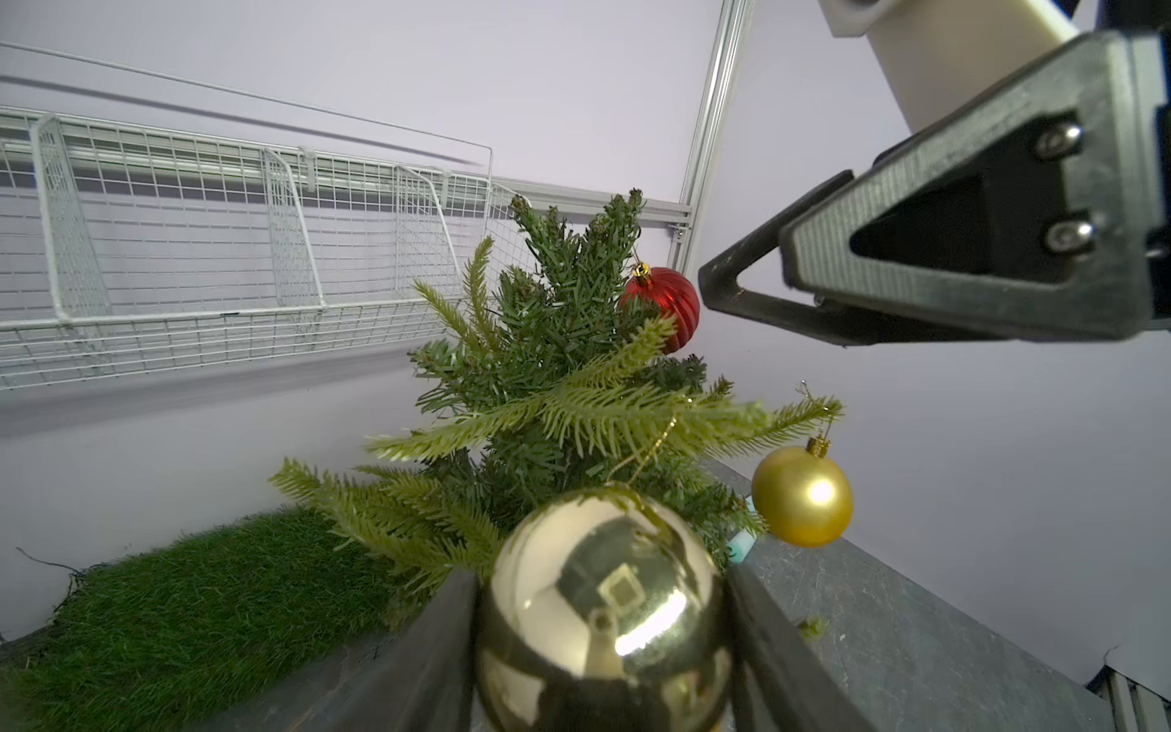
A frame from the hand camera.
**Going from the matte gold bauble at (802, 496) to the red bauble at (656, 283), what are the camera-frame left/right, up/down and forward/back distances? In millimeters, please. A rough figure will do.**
left: 85 mm, up: 124 mm, forward: 20 mm

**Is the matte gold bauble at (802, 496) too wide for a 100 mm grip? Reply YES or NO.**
NO

